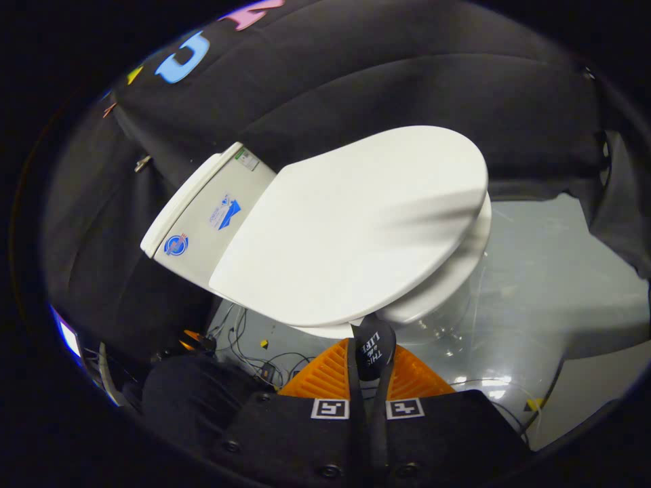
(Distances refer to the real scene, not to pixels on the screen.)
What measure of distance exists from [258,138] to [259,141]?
0.014m

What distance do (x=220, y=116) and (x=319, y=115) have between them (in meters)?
0.402

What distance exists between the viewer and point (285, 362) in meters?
0.508

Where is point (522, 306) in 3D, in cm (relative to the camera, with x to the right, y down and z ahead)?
(35.4, 13.2, 27.1)

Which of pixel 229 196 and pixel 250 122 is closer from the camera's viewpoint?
pixel 229 196

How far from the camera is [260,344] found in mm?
626

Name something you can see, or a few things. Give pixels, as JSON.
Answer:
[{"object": "seat", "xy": [451, 278]}, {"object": "toilet lid", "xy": [355, 224]}]

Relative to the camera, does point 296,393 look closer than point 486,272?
Yes

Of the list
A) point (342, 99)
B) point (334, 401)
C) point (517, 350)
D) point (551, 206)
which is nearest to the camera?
point (334, 401)

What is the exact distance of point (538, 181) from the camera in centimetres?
37.0

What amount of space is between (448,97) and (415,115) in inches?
4.37

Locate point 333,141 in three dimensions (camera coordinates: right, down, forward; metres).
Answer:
(0.010, -0.364, 0.622)

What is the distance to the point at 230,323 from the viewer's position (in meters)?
0.860

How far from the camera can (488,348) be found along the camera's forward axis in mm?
274

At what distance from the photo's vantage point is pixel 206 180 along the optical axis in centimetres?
43.9

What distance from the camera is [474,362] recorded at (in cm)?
27.5

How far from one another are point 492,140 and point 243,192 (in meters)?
0.668

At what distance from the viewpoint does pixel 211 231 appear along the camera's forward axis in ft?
1.455
